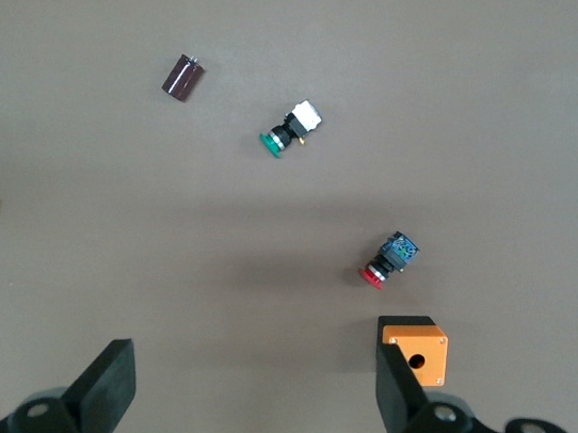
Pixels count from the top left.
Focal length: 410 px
To grasp the orange box seen at (418, 347), the jaws have to slide right.
In the pointing direction, the distance still to close between the jaws and the orange box seen at (418, 347) is 35.5 centimeters.
